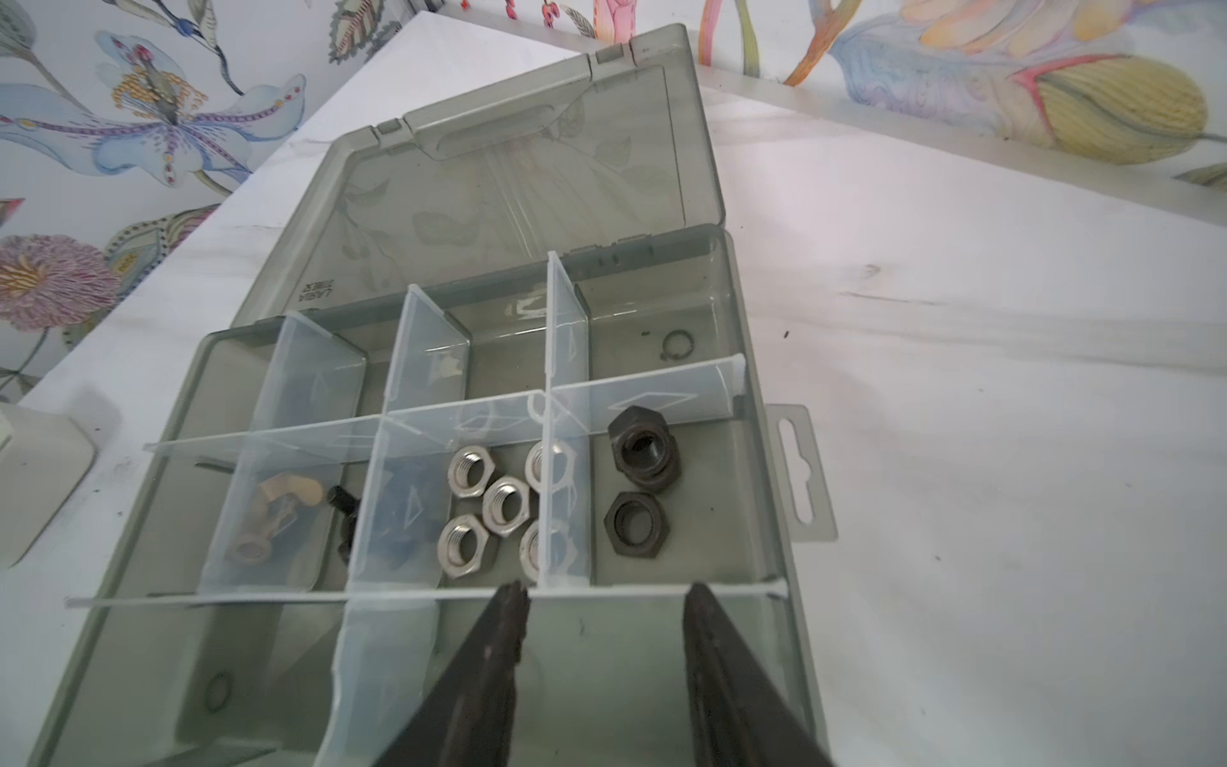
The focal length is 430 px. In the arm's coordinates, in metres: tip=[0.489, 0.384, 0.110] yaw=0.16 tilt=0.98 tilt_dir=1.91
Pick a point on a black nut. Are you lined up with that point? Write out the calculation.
Black nut: at (645, 445)
Where the gripper would land if lowered straight down: (653, 605)
Offset right in the picture ≈ 0.003 m
Offset up in the picture ≈ 0.057 m
Picture right, in the arm's axes = (cos(yaw), sin(yaw)) = (cos(0.16), sin(0.16)) = (0.987, 0.159)
Picture up, in the arm's axes = (-sin(yaw), cos(yaw)) = (-0.159, 0.987)
Move = offset right × picture right + offset up × picture up = 0.003 × (0.987, 0.159) + 0.057 × (-0.159, 0.987) = (-0.006, 0.057) m
New position = tip + move = (0.489, 0.384) + (-0.006, 0.057) = (0.483, 0.441) m
Length of the move = √((-0.006)² + 0.057²) = 0.057 m
Lined up (within 0.02 m)? 0.057 ≥ 0.02, so no
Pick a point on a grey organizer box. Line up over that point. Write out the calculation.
Grey organizer box: at (419, 337)
Where the gripper would land if lowered straight down: (653, 605)
Offset right in the picture ≈ -0.098 m
Offset up in the picture ≈ 0.108 m
Picture right, in the arm's axes = (cos(yaw), sin(yaw)) = (cos(0.16), sin(0.16)) = (0.987, 0.159)
Picture up, in the arm's axes = (-sin(yaw), cos(yaw)) = (-0.159, 0.987)
Move = offset right × picture right + offset up × picture up = -0.098 × (0.987, 0.159) + 0.108 × (-0.159, 0.987) = (-0.114, 0.091) m
New position = tip + move = (0.489, 0.384) + (-0.114, 0.091) = (0.375, 0.475) m
Length of the move = √((-0.114)² + 0.091²) = 0.146 m
Already lined up (within 0.02 m)? 0.146 ≥ 0.02, so no
